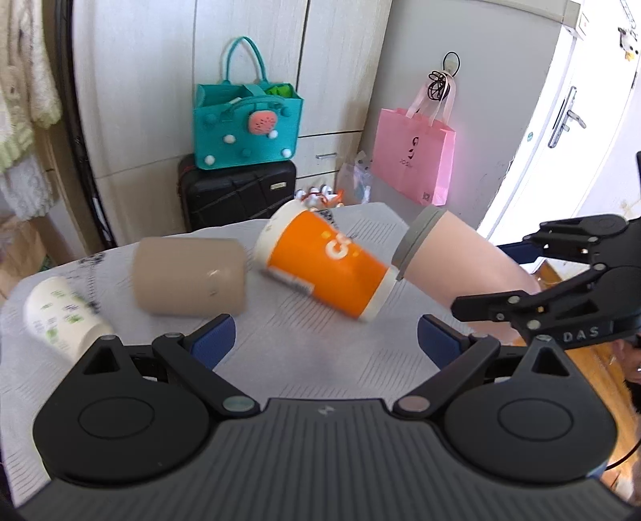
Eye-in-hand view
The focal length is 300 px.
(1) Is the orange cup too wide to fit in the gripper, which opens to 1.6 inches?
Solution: Yep.
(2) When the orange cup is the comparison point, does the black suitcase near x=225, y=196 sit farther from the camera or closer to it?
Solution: farther
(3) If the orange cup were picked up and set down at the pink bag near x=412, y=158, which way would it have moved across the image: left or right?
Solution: right
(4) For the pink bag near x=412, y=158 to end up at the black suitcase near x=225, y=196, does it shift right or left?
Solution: left
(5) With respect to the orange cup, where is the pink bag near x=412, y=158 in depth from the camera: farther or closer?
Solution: farther
